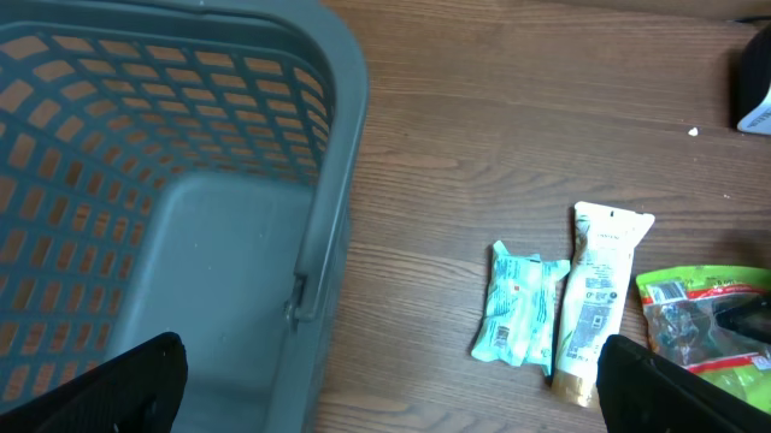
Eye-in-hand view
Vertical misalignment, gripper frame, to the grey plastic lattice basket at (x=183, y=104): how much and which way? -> 0.6 in up
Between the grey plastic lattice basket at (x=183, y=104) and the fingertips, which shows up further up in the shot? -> the grey plastic lattice basket at (x=183, y=104)
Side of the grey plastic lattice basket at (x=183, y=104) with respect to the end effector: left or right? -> left
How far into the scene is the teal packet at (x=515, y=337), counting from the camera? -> 15.7 in
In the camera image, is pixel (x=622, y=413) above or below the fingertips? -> below
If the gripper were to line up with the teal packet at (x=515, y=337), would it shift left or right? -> right
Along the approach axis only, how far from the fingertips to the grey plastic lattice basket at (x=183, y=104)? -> 10.1 in
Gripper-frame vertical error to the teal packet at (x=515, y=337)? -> 8.4 in down
